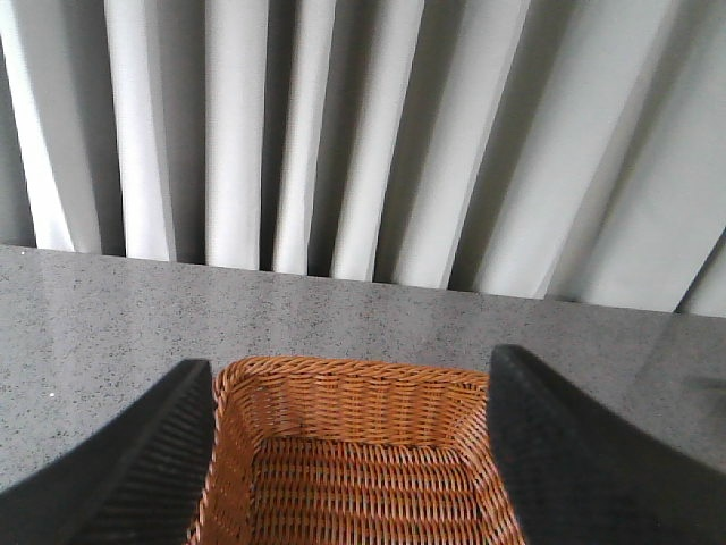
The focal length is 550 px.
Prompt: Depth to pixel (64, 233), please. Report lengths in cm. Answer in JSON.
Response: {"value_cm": 61.1}

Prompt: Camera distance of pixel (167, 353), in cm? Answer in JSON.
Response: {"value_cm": 52.8}

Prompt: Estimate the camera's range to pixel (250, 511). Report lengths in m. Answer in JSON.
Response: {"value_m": 0.399}

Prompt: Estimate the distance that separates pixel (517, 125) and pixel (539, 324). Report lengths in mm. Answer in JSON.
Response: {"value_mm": 233}

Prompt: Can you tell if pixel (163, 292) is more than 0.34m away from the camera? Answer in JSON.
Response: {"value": true}

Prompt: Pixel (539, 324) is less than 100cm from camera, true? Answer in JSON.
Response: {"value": true}

